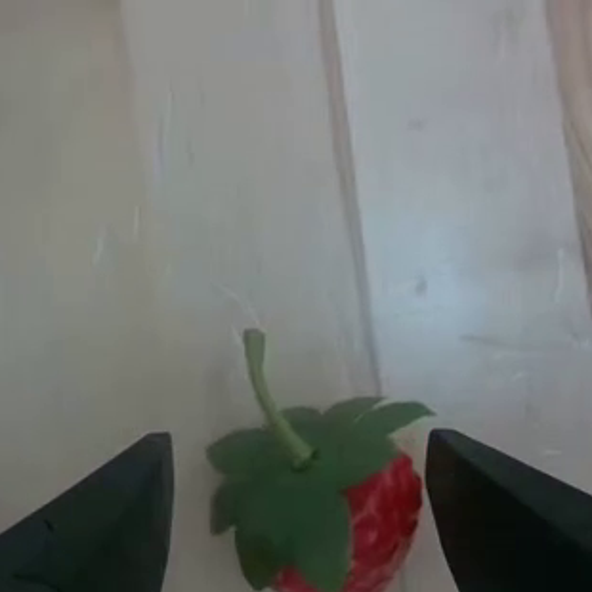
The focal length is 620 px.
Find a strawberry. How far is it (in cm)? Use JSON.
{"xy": [319, 495], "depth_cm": 10.6}
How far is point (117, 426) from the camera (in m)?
0.12
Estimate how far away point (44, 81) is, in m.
0.13
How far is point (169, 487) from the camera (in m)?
0.10
